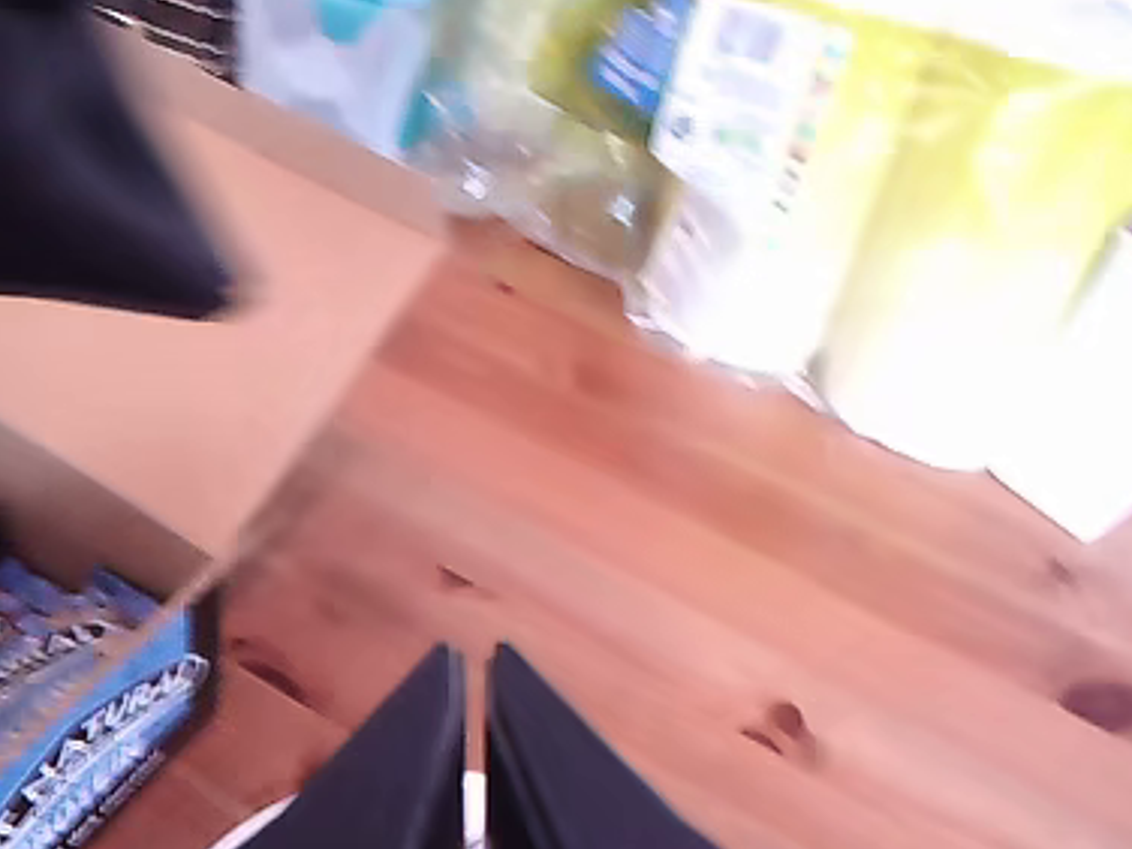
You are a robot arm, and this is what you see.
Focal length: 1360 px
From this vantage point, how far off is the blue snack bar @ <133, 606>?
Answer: 49.2 cm
